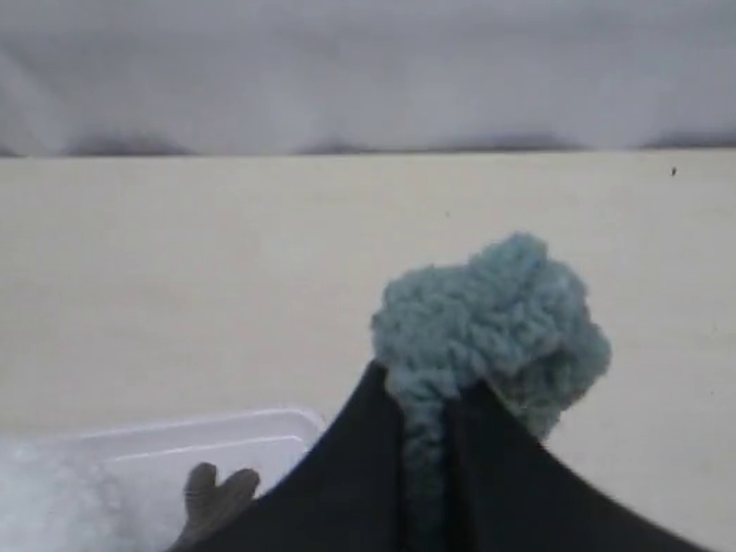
- shallower of the spot at (269, 140) and the spot at (597, 485): the spot at (597, 485)
- the spot at (439, 31) depth (from camera): 0.476 m
- the spot at (253, 382) distance from lens: 0.486 m
- the spot at (340, 16) distance from lens: 0.474 m
